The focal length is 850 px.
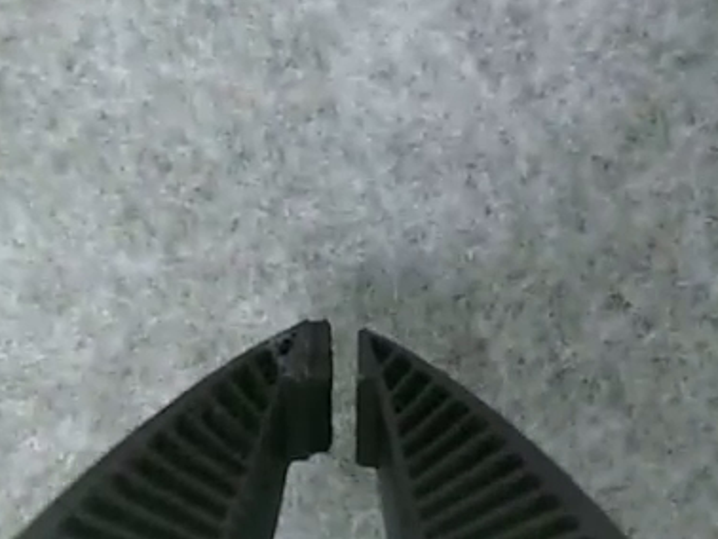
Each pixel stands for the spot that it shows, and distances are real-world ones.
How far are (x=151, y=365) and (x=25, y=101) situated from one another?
4.9 centimetres

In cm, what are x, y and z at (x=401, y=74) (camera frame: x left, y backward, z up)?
(-0.7, -14.1, 3.2)

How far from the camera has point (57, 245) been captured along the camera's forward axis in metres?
0.14

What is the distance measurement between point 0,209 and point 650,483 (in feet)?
0.37

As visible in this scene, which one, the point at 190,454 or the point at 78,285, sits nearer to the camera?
the point at 190,454

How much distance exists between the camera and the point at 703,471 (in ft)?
0.45

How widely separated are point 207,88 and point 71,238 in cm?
3.3

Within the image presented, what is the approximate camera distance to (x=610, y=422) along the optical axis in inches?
5.38

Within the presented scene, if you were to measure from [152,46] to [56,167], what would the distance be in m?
0.03

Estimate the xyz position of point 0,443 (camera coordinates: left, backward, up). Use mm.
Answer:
(57, -143, -28)

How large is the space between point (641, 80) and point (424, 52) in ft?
0.12

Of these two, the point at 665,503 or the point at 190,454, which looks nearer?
the point at 190,454

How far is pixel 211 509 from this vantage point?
0.10 metres

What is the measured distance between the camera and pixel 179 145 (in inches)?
5.63

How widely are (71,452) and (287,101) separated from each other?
0.218ft

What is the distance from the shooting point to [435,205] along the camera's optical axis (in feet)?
0.46

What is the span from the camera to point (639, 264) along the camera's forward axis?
137 mm

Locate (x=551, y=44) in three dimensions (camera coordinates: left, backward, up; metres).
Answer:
(-0.032, -0.139, 0.037)

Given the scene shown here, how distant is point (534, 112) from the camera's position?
0.14 meters

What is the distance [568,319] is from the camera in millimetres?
138
